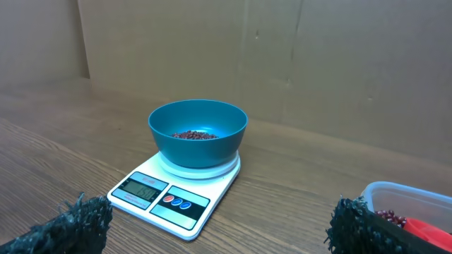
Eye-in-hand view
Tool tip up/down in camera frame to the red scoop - Down
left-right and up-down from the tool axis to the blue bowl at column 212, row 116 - Left 3 centimetres; down 11 centimetres
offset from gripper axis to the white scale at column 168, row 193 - Left 8 centimetres; down 16 centimetres
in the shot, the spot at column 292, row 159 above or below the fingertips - Above
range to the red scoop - 26 centimetres
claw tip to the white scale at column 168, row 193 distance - 26 centimetres
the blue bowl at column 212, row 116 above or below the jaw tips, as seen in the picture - Above
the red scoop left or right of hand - Right
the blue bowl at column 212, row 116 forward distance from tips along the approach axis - 36 centimetres
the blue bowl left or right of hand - Left
